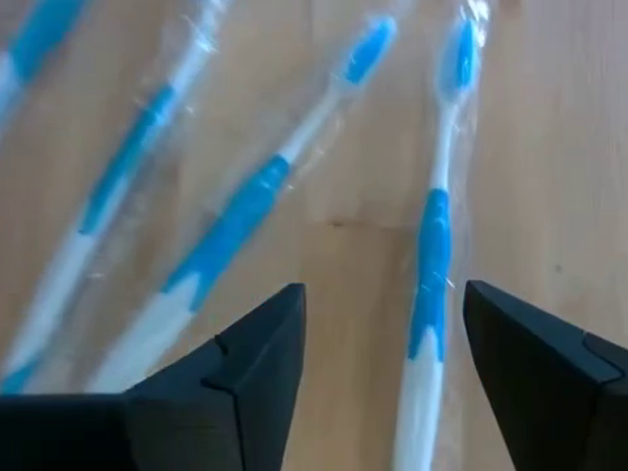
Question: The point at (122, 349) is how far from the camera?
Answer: 14.5 centimeters.

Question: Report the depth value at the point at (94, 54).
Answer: 16.0 centimeters.

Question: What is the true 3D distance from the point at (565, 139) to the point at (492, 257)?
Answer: 5.7 centimeters.

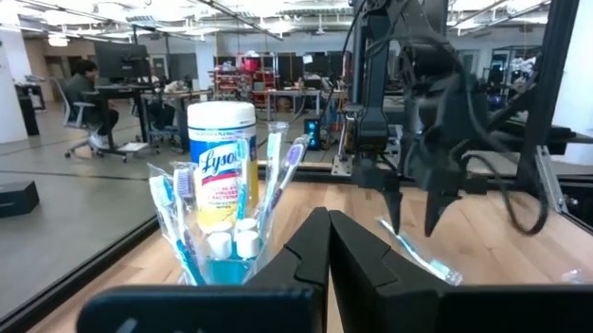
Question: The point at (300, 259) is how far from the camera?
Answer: 6.9 centimeters.

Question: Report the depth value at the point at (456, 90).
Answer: 34.0 centimeters.

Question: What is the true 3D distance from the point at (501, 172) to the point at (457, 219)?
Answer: 25.3 centimeters.

